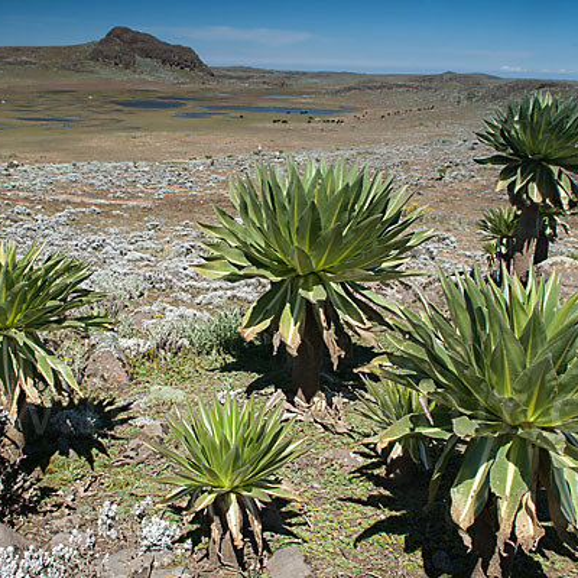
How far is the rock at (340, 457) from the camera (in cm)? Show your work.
Endpoints: (325, 451), (361, 465)
True size: about 31.6 cm
Apparent size = sqrt((361 - 325)^2 + (465 - 451)^2) = 39 px
Focal length: about 540 px
Distance = focal length * true size / apparent size = 540 * 31.6 / 39 = 437.5 cm
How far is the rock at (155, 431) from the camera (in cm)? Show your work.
Endpoints: (142, 431), (169, 431)
True size: about 23.8 cm
Apparent size = 169 - 142 = 27 px
Distance = focal length * true size / apparent size = 540 * 23.8 / 27 = 476.0 cm
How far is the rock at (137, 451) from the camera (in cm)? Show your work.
Endpoints: (123, 454), (153, 453)
True size: about 24.7 cm
Apparent size = sqrt((153 - 123)^2 + (454 - 453)^2) = 30 px
Distance = focal length * true size / apparent size = 540 * 24.7 / 30 = 444.6 cm
